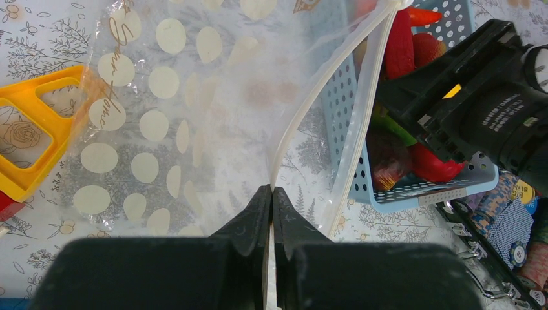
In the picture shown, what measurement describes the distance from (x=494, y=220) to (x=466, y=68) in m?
0.302

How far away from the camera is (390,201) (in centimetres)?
30.1

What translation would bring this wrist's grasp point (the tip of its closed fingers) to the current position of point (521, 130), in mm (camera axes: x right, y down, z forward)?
(170, -38, 38)

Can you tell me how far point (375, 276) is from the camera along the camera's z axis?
31mm

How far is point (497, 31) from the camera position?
0.684ft

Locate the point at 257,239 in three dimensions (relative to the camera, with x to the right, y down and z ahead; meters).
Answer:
(-0.005, 0.023, 0.079)

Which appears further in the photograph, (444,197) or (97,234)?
(444,197)

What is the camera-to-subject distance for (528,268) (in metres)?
0.445

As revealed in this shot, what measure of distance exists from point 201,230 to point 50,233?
0.142 m

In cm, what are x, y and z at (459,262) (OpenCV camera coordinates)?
(2.2, 1.3, 3.3)

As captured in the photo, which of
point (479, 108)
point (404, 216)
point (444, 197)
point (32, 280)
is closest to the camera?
point (479, 108)

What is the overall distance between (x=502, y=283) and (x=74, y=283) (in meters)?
0.580

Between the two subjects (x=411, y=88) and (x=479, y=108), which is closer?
(x=479, y=108)

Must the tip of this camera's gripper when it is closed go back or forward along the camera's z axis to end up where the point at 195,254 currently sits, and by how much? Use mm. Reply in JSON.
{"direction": "back", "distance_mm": 116}

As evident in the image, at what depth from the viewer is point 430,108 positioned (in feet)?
0.791

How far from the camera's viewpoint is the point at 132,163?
29.2cm

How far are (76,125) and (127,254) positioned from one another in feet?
0.947

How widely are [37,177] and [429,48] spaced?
0.427 m

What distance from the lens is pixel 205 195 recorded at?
1.034 feet

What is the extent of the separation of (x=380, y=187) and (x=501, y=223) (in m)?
0.270

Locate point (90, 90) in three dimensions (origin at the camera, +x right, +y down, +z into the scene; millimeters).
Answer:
(-189, -69, 282)

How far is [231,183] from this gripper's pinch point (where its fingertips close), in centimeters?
18.5

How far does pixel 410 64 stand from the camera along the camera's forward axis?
0.311 m

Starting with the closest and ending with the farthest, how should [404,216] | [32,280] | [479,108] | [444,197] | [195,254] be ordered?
[195,254], [479,108], [32,280], [444,197], [404,216]

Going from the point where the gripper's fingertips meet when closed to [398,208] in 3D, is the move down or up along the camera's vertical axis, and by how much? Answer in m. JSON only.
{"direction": "down", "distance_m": 0.036}

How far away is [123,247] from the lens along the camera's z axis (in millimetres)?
33
